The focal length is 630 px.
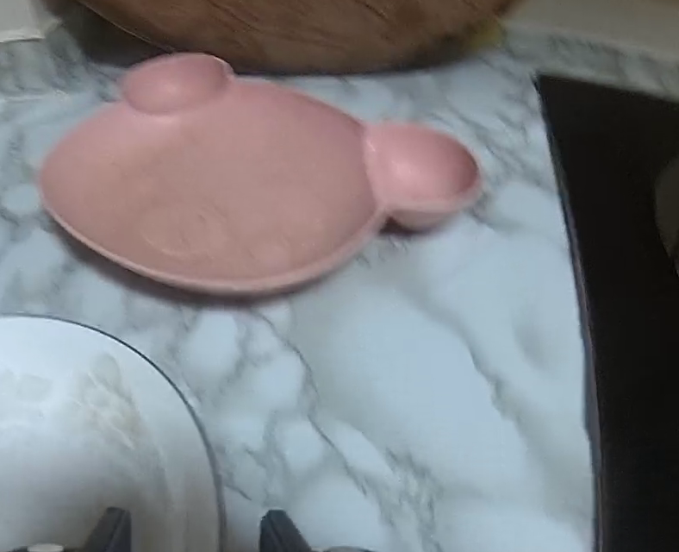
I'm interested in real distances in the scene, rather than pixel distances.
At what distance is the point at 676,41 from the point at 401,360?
44.1cm

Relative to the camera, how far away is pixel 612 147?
15.29 inches

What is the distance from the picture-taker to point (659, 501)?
0.220 metres

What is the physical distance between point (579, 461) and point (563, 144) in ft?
0.723

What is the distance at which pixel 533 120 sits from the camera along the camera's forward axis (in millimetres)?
417

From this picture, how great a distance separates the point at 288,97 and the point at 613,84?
27.2 centimetres

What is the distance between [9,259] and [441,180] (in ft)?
0.781

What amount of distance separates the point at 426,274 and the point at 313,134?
10.9cm

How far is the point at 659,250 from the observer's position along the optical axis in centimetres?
32.1

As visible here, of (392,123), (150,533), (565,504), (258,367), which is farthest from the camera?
(392,123)

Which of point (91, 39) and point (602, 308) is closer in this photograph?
point (602, 308)

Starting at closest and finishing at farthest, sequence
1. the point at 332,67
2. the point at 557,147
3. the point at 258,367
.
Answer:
1. the point at 258,367
2. the point at 557,147
3. the point at 332,67

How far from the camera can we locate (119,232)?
0.321 meters

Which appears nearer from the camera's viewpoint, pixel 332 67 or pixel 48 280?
pixel 48 280

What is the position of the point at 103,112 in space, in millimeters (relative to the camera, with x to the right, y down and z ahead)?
(-140, -105, 370)

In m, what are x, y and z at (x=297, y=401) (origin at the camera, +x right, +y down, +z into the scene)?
(-0.017, 0.051, 0.258)

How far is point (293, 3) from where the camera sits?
40.8cm

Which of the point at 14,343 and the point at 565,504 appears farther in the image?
the point at 565,504

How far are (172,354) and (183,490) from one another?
0.129 meters

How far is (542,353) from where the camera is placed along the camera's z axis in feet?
0.916

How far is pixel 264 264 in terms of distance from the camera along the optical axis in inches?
12.16

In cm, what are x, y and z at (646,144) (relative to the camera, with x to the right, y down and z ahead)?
(21.1, -9.3, 39.5)

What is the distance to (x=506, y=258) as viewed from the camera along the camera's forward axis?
1.055 feet
